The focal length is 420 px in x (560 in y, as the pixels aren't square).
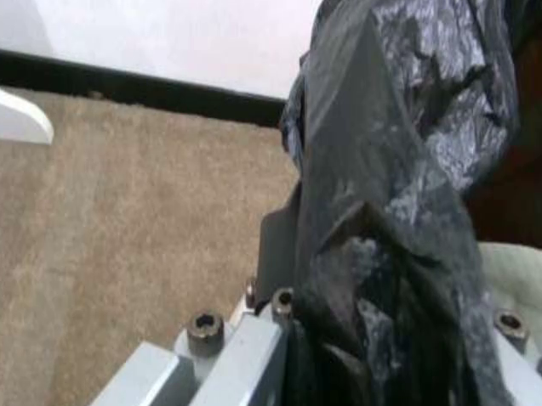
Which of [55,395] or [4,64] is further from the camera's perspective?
[4,64]

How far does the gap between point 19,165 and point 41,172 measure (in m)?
0.033

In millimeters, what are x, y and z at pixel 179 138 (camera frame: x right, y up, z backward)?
(-163, 87, -751)

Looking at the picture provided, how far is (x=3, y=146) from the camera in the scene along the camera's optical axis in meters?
0.641

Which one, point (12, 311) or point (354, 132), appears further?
point (12, 311)

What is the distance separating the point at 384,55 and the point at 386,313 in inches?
1.82

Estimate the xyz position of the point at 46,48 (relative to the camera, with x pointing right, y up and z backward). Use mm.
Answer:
(-378, 196, -712)

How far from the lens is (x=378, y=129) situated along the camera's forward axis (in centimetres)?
9.0

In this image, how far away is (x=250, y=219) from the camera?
0.676 metres

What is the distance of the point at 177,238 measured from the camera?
0.616 metres

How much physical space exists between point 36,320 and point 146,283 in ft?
0.425

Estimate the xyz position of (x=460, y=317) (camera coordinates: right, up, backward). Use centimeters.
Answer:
(3.5, -1.6, -7.5)

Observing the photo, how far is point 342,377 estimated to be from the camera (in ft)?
0.285

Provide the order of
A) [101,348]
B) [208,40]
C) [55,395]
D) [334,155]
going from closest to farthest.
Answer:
1. [334,155]
2. [55,395]
3. [101,348]
4. [208,40]

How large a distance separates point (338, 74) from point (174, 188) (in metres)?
0.598

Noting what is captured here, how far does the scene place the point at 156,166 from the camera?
2.278 ft

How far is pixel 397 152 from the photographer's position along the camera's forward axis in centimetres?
8.7

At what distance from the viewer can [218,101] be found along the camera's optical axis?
31.34 inches

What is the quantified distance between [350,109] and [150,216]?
570 mm

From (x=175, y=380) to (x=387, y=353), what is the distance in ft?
0.145

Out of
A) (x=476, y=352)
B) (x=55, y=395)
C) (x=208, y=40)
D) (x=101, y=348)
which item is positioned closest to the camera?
(x=476, y=352)

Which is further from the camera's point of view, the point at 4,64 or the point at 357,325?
the point at 4,64

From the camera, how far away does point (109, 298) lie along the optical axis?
532 mm
